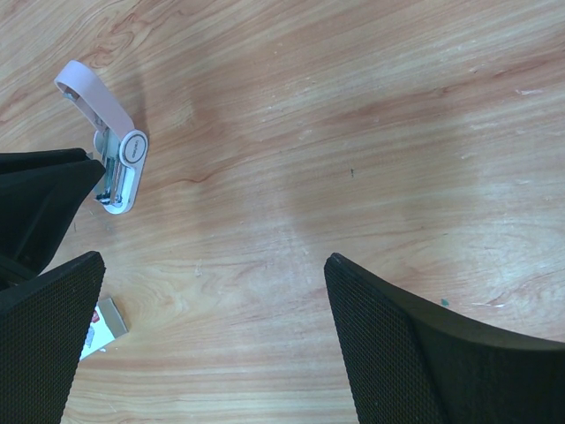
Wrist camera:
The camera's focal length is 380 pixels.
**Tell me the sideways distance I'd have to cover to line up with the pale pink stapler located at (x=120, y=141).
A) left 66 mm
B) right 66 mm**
A

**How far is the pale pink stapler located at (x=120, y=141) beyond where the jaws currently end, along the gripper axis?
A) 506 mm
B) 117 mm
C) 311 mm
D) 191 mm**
B

